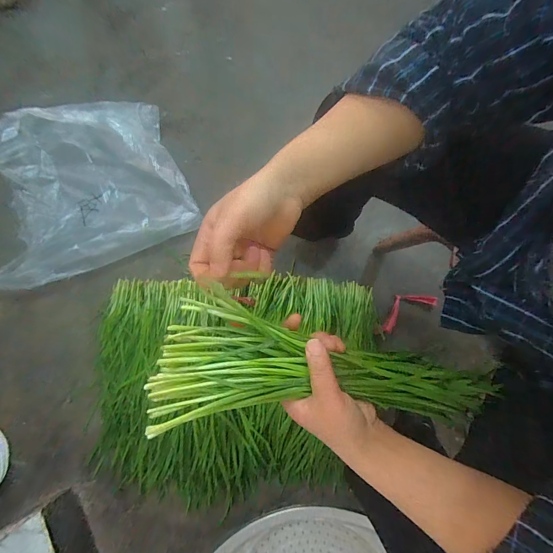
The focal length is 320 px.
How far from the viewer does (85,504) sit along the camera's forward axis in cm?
68.7

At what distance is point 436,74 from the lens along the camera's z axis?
25.9 cm

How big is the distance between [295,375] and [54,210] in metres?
0.847

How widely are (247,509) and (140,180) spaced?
0.818 meters

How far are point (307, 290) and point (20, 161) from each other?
2.650 feet

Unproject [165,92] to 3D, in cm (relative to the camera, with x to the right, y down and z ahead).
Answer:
(-37.4, -62.3, 105.6)

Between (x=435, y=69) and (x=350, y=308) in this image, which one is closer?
(x=435, y=69)

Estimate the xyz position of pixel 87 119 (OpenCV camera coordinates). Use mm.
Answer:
(-507, -422, 835)

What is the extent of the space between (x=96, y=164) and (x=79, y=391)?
23.07 inches

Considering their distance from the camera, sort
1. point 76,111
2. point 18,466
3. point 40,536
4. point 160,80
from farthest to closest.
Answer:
1. point 160,80
2. point 76,111
3. point 18,466
4. point 40,536

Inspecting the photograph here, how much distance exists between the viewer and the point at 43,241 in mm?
769

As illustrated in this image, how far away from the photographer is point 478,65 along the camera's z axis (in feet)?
0.783

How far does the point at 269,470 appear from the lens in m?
0.698

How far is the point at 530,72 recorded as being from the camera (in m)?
0.220

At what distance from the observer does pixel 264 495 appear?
69.3cm

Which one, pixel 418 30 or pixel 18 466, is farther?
pixel 18 466

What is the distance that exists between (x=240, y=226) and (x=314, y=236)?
18.72 inches

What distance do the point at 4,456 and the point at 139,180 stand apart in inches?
28.45

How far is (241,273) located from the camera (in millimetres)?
264

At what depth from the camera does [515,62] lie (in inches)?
8.72

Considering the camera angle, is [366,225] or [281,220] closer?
[281,220]

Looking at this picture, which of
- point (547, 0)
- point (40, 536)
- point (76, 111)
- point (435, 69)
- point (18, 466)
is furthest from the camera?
point (76, 111)

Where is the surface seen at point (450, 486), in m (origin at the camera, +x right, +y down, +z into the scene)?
(0.143, 0.173, 0.269)
